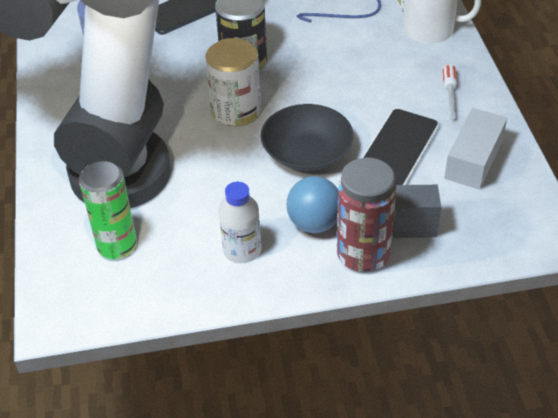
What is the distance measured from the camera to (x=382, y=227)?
1138 millimetres

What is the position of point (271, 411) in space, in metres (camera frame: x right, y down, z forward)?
(-0.016, 0.451, 2.106)

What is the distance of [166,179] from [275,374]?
975 millimetres

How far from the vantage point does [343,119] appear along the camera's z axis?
1349mm

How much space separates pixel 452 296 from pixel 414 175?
0.660 feet

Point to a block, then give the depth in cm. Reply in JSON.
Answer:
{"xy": [475, 148], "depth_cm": 128.1}

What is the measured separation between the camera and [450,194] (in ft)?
4.224

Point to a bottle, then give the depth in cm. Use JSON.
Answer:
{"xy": [240, 224], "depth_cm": 115.9}

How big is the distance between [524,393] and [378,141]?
1010mm

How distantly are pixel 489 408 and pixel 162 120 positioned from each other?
3.619ft

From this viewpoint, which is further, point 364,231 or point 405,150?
point 405,150

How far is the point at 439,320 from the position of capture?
2261mm

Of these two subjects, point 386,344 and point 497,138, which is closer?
point 497,138

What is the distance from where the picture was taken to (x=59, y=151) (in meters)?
1.237

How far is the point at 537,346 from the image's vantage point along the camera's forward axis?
2204mm

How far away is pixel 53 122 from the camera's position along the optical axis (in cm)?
140.7

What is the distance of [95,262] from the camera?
4.012 ft

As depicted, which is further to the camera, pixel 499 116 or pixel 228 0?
pixel 228 0

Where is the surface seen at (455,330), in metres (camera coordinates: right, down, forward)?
(0.417, 0.288, 2.239)
